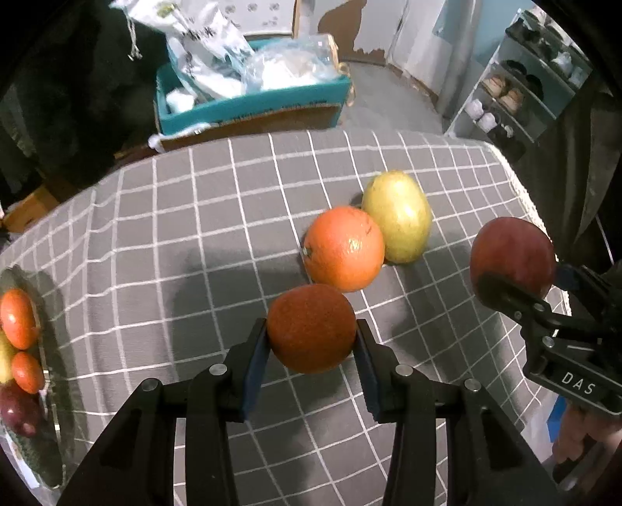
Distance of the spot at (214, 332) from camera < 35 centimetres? Yes
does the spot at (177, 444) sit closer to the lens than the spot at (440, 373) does Yes
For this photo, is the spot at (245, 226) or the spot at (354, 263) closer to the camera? The spot at (354, 263)
